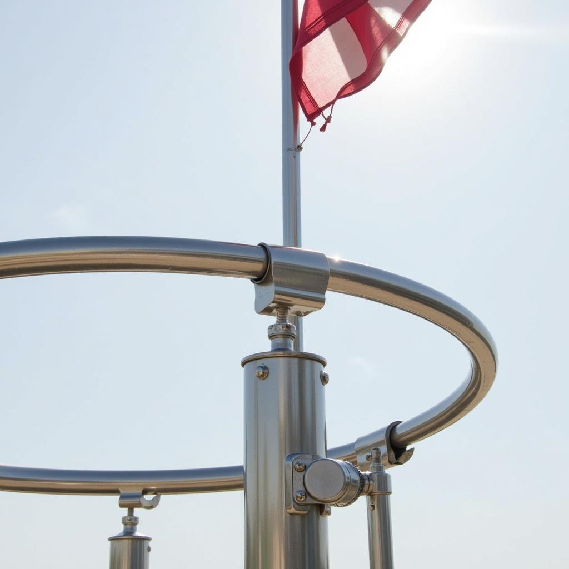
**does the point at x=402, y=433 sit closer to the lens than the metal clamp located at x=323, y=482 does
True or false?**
False

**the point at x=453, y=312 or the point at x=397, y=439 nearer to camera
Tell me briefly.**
Going with the point at x=453, y=312.

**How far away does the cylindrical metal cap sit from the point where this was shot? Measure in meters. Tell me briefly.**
1.36 meters from the camera.

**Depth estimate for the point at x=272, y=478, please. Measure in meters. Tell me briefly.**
1.38 meters.

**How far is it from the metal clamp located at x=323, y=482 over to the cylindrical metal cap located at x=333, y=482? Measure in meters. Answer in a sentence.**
I get 0.01 meters.

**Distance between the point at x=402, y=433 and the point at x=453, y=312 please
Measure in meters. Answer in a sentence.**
My estimate is 0.32 meters.

